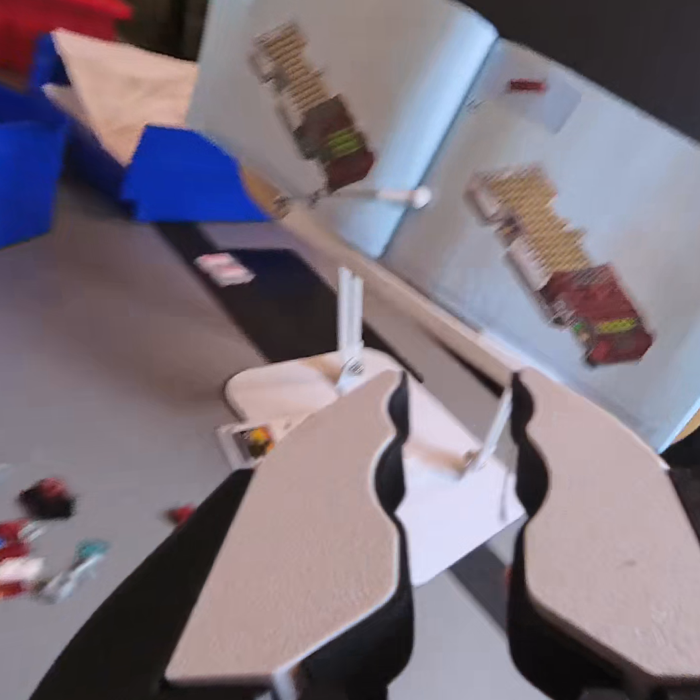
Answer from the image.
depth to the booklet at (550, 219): 26.8 centimetres.
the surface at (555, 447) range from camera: 9.2 centimetres.
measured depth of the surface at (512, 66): 28.1 centimetres.
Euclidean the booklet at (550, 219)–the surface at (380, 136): 10.3 centimetres.
